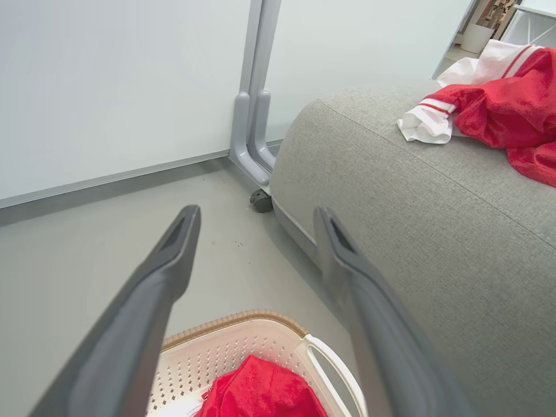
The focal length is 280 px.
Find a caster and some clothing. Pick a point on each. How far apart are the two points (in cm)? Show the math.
Caster: pixel (262, 203), depth ≈ 70.2 cm
Clothing: pixel (524, 94), depth ≈ 29.4 cm
Gap across the image ≈ 29.3 cm
Depth gap = 70.2 − 29.4 = 40.8 cm
Straight-line distance = √(gap across the image² + depth gap²) = √(29.3² + 40.8²) = 50.2 cm
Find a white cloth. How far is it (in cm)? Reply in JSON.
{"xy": [426, 126], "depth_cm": 35.3}
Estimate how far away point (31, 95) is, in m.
0.453
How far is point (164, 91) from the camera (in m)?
0.582
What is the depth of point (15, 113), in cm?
45.5
